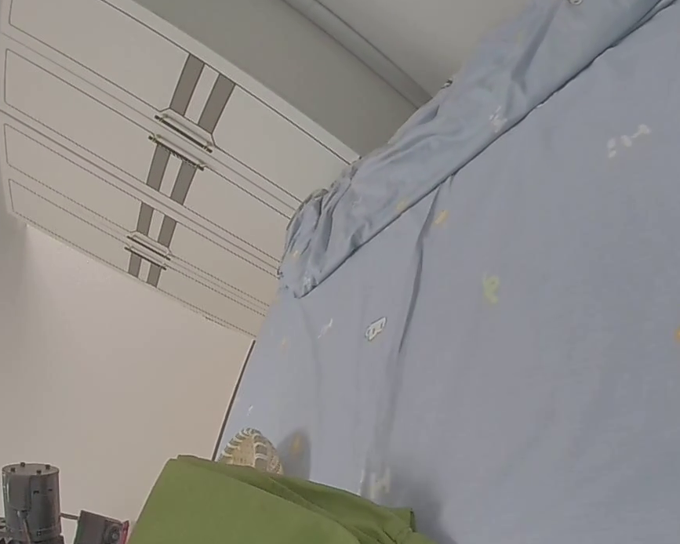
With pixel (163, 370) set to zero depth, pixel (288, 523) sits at -2450mm.
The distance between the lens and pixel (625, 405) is 193mm.
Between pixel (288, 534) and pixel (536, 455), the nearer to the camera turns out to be pixel (536, 455).
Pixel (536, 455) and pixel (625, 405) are 73mm apart.
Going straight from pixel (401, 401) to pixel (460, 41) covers 1521mm.
